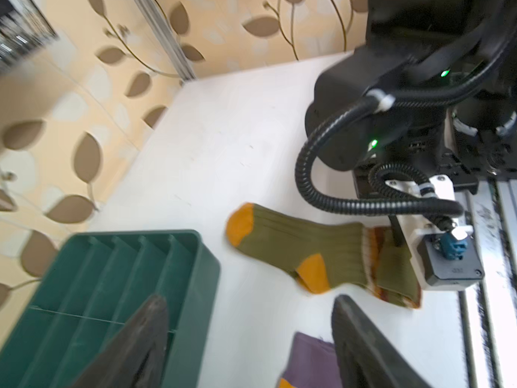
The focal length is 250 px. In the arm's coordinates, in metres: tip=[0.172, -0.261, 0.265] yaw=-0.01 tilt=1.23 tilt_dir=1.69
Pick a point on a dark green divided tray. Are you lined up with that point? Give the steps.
Dark green divided tray: at (109, 269)
Spot straight below the gripper: (329, 377)
Gap right in the image ~ -0.311 m
Gap up in the image ~ 0.136 m
Image right, in the arm's axes = (cos(yaw), sin(yaw)) = (cos(-0.01), sin(-0.01)) = (1.000, -0.010)
Image up, in the arm's axes = (-sin(yaw), cos(yaw)) = (0.010, 1.000)
Move = gap right * image right + gap up * image up = -0.311 * (1.000, -0.010) + 0.136 * (0.010, 1.000) = (-0.310, 0.139) m
New position = tip + move = (0.172, -0.261) + (-0.310, 0.139) = (-0.138, -0.122) m
Distance to move = sqrt((-0.310)**2 + 0.139**2) = 0.340 m
Lined up (within 0.02 m)? 0.340 >= 0.02, so no
